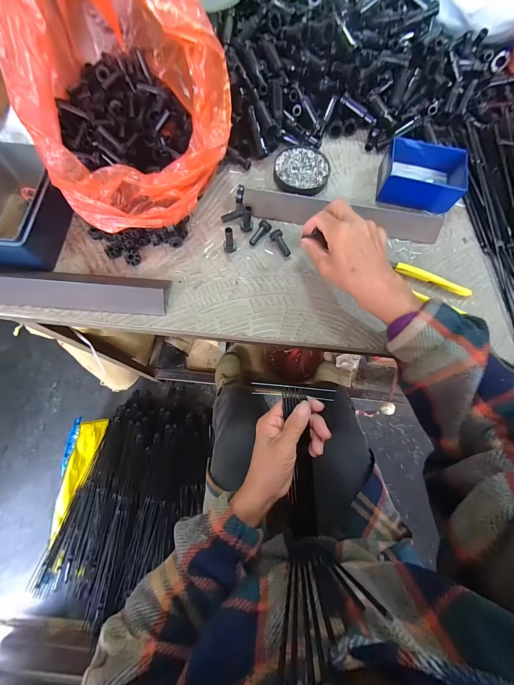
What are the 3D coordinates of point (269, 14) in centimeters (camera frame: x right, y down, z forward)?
(1.9, -49.3, 41.5)

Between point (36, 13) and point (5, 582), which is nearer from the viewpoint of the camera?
point (36, 13)

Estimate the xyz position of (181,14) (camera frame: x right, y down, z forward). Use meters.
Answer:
(-0.079, -0.343, 0.289)

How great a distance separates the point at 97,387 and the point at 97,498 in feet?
1.355

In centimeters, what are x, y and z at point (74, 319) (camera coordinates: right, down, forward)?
(-23.2, -2.9, 35.1)

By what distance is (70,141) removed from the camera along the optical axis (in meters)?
0.371

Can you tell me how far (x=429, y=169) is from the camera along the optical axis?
436mm

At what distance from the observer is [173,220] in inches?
13.16

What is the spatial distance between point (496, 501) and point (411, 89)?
584mm

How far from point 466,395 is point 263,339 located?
21.8cm

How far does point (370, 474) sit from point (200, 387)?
79.3 cm

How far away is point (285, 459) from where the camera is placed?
0.288 metres

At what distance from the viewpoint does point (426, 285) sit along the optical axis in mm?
387

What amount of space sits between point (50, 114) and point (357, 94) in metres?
0.435

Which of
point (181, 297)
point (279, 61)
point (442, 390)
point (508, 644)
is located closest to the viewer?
point (508, 644)

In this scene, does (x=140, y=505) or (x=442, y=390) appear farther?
(x=140, y=505)

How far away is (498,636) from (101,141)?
2.001ft

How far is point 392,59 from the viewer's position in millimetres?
438

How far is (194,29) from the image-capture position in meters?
0.295

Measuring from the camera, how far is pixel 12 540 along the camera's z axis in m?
0.996

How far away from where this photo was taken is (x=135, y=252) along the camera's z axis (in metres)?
0.370

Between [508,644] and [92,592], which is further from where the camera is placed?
[92,592]

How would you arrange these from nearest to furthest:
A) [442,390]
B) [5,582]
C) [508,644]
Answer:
[508,644], [442,390], [5,582]
